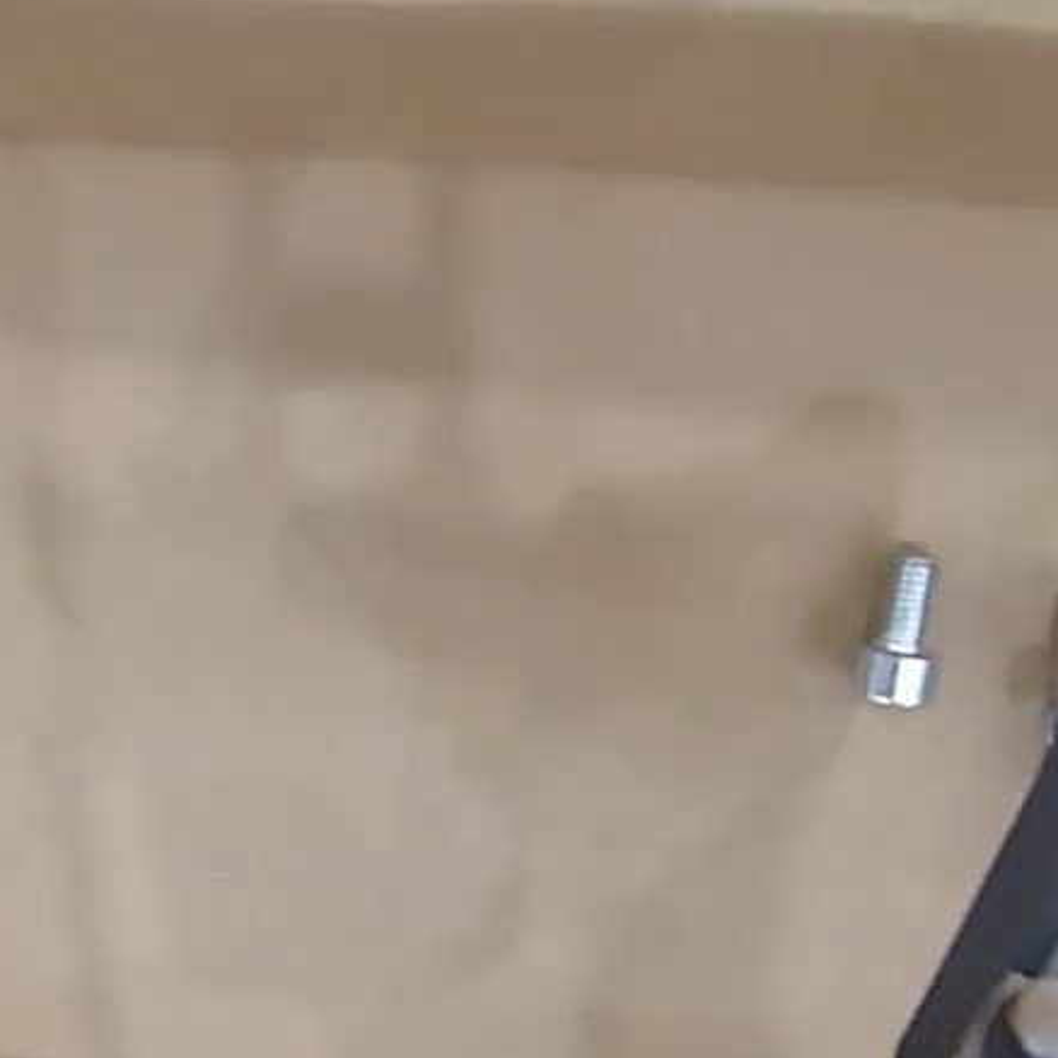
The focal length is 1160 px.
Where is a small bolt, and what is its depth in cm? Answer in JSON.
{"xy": [902, 634], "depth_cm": 16.8}
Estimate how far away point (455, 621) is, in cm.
17.7
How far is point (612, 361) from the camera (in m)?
0.160
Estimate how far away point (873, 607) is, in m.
0.171
